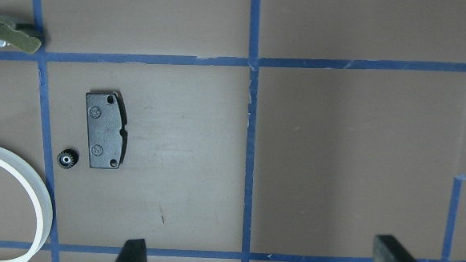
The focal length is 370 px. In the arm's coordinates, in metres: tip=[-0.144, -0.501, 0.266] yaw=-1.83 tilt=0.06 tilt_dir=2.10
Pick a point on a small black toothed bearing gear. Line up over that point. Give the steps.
Small black toothed bearing gear: at (68, 158)
Spot straight below the gripper: (249, 126)
Gap right in the image: about -0.212 m
Gap up in the image: about -0.035 m
Image right, in the arm's axes = (cos(yaw), sin(yaw)) = (cos(-1.83), sin(-1.83)) = (-0.256, -0.967)
Image up, in the arm's axes = (-sin(yaw), cos(yaw)) = (0.967, -0.256)
Move = gap right * image right + gap up * image up = -0.212 * (-0.256, -0.967) + (-0.035) * (0.967, -0.256) = (0.020, 0.214) m
Target = tip + move = (-0.144, -0.501) + (0.020, 0.214) = (-0.124, -0.287) m
Length of the move = sqrt(0.020^2 + 0.214^2) = 0.215 m
Lined up already (within 0.02 m)? 0.215 >= 0.02, so no
